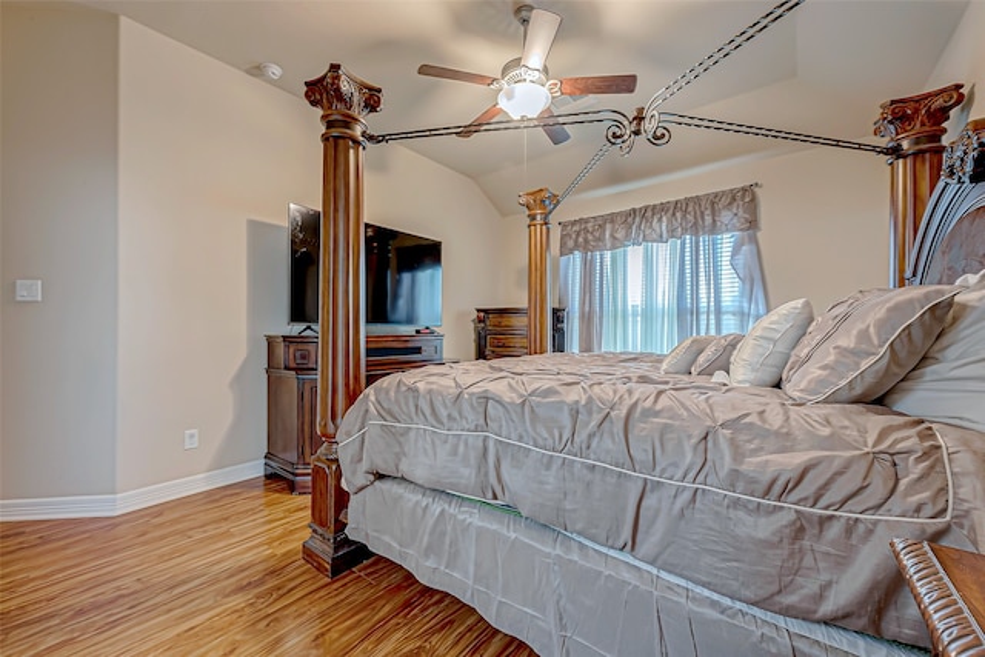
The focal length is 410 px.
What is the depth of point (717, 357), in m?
1.780
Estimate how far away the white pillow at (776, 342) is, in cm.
138.3
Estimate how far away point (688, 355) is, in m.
1.906
